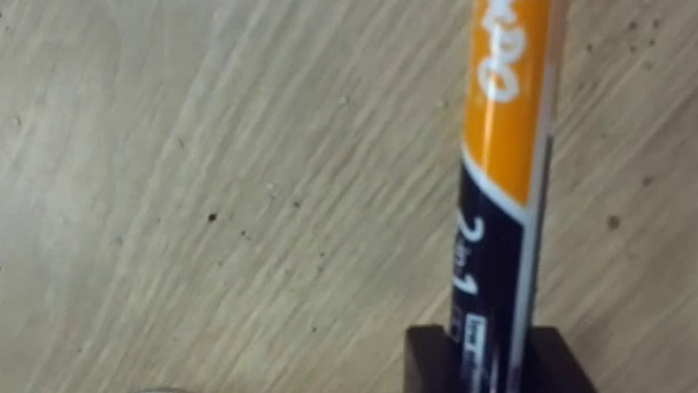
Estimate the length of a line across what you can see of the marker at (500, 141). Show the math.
Actual size ≈ 1.4 cm
Edges: (462, 137), (550, 147)
Size in the image = √((550 - 462)² + (147 - 137)²) = 89 px
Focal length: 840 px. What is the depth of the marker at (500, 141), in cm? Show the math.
Depth = focal length × actual size / size in the image = 840 × 1.4 / 89 = 13.2 cm
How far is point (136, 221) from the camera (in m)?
0.251
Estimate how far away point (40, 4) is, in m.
0.242
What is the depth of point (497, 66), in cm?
13.1
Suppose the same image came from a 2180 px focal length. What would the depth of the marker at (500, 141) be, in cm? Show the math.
Depth = focal length × actual size / size in the image = 2180 × 1.4 / 89 = 34.3 cm
